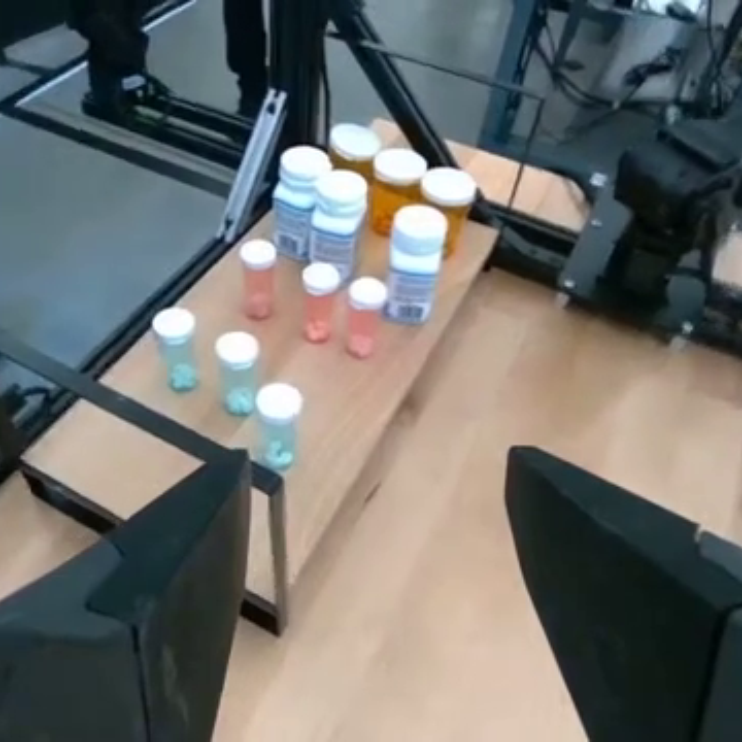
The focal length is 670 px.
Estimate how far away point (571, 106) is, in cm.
237.3
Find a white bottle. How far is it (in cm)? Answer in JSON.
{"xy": [308, 163], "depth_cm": 53.1}
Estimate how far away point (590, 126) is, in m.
2.295
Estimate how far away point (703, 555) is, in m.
0.067
